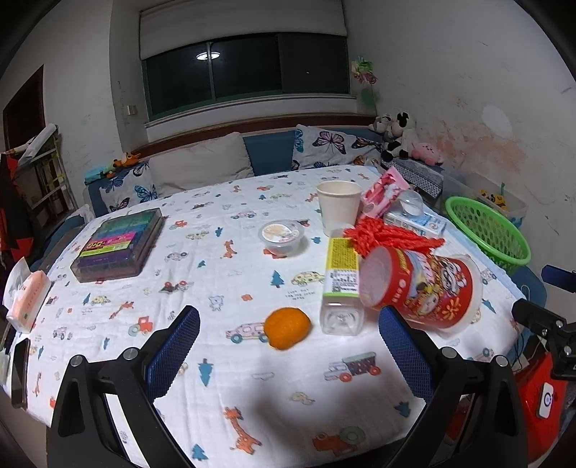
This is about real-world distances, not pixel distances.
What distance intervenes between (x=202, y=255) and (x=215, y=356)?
0.647 feet

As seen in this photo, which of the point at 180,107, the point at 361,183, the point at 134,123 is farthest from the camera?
the point at 180,107

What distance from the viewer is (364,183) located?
57.2 cm

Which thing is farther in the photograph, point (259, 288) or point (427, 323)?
point (259, 288)

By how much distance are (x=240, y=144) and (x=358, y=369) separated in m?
1.273

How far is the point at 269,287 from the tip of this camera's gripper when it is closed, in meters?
0.165

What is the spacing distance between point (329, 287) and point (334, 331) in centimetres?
5.3

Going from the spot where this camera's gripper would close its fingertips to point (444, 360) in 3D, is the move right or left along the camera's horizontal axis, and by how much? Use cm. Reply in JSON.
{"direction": "right", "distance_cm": 5.7}

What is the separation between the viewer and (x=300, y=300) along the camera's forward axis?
0.270 metres

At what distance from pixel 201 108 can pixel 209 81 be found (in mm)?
323

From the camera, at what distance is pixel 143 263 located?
0.358 metres

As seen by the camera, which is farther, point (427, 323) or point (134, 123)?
point (134, 123)

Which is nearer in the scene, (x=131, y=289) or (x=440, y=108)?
(x=131, y=289)

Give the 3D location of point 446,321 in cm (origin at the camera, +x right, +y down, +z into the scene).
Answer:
(15.4, 7.3, 16.3)

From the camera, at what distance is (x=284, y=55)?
1553mm

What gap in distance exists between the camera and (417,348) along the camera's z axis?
68 millimetres

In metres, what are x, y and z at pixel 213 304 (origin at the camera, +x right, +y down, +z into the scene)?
(-0.097, 0.078, 0.272)

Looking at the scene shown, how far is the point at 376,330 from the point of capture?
0.222 m

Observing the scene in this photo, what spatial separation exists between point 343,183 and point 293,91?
1982 millimetres

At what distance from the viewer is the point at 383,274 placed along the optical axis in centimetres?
16.7

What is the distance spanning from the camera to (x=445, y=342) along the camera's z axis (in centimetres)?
18.8

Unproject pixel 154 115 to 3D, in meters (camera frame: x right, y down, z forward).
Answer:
(-1.294, -1.273, 1.607)

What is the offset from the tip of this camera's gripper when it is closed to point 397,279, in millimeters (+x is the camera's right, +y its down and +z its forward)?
(86, -8, 24)

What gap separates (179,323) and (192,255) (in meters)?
0.303

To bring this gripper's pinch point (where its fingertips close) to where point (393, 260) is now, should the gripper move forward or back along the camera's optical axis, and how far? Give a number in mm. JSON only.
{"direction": "forward", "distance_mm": 30}

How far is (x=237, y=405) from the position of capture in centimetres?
16.5

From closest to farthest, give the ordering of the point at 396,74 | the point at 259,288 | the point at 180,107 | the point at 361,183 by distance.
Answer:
the point at 259,288
the point at 361,183
the point at 396,74
the point at 180,107
